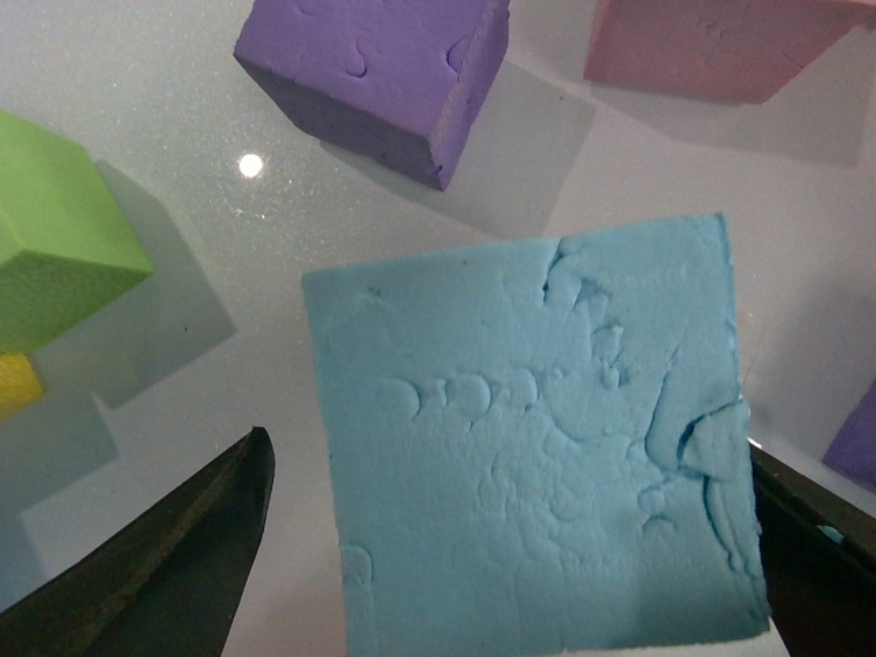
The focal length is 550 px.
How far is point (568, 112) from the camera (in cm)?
20.2
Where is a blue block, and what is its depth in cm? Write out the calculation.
Position in the image: (548, 451)
Endpoints: (331, 476), (748, 424)
Span in pixels = sqrt((748 - 331)^2 + (476 - 424)^2) = 420 px
True span: about 5.8 cm
Depth = focal length * true span / span in pixels = 550 * 5.8 / 420 = 7.6 cm
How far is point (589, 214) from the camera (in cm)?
20.0
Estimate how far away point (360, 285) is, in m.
0.078
